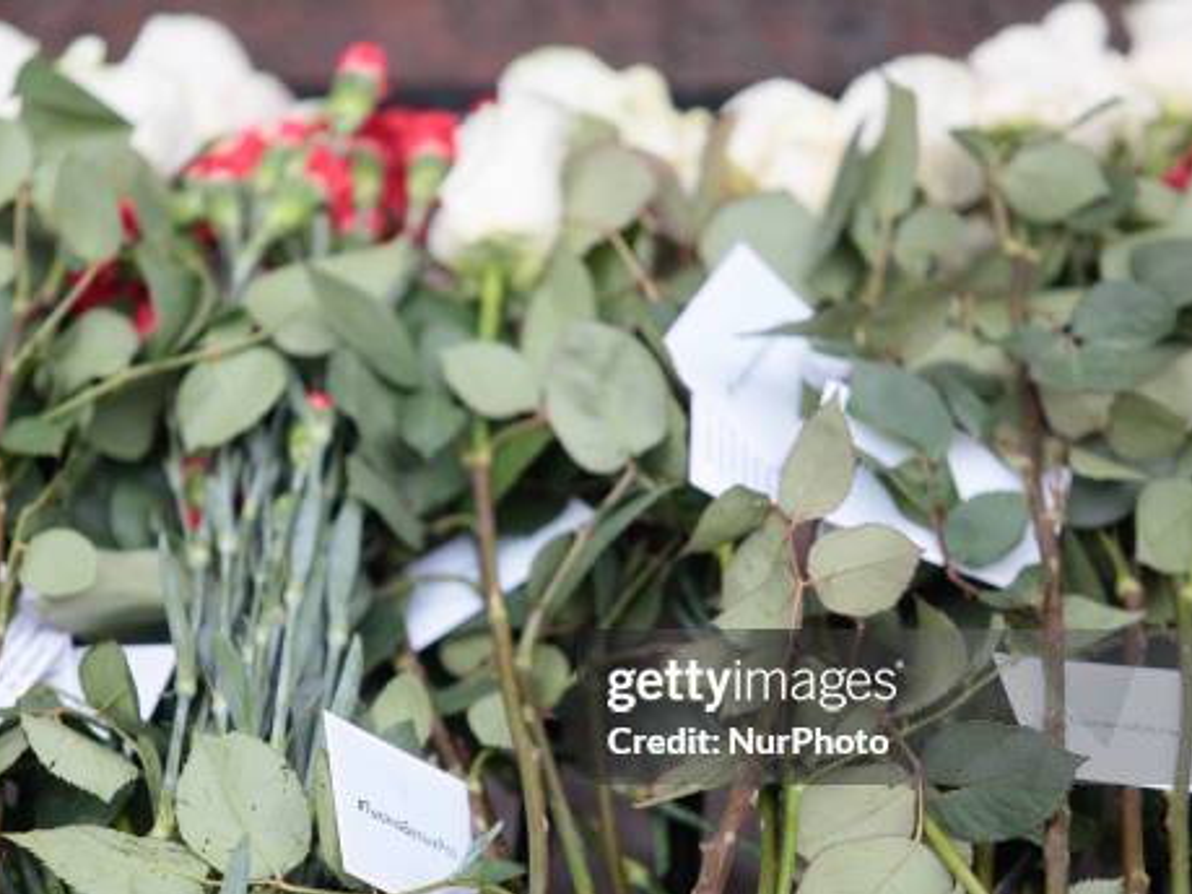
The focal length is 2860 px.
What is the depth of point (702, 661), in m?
0.746
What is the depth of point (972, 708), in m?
0.737
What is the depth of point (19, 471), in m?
0.857
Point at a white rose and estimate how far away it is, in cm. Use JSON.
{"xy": [177, 87], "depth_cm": 96.7}
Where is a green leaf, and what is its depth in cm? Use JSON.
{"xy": [120, 871], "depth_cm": 70.5}
